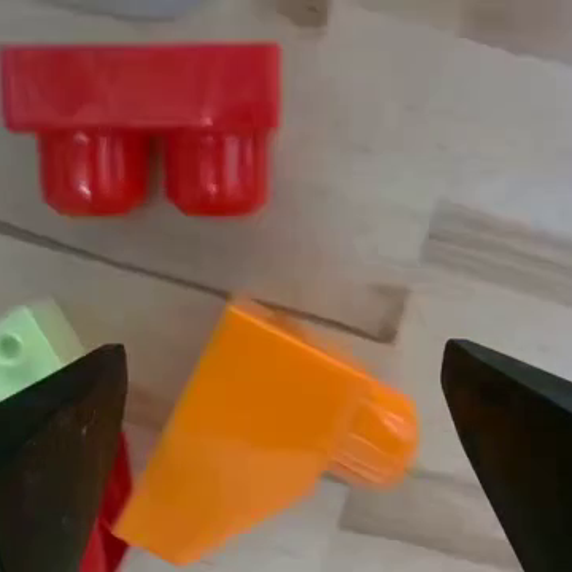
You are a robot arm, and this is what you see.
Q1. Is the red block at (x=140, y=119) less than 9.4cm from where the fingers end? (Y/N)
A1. Y.

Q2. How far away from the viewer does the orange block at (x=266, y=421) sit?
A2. The distance between the lens and the orange block at (x=266, y=421) is 11.9cm.

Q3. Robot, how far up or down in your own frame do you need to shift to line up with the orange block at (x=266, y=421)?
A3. For the arm to point straight at the orange block at (x=266, y=421), its up/down shift in the gripper's own frame is 1.6cm down.

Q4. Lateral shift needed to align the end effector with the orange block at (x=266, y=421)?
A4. The lateral offset of the orange block at (x=266, y=421) from the gripper fingertips is 0.7cm to the left.

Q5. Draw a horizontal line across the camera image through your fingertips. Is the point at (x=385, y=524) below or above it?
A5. The point at (x=385, y=524) appears below the fingertips in the camera image.

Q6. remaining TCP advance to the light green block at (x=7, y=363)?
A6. In the pointing direction, the distance still to close between the jaws and the light green block at (x=7, y=363) is 1.9cm.

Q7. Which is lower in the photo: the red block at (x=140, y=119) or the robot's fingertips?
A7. The robot's fingertips are lower in the photo.

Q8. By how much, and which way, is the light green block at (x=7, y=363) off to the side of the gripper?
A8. The side offset from the fingertips to the light green block at (x=7, y=363) works out to 7.2cm to the left.

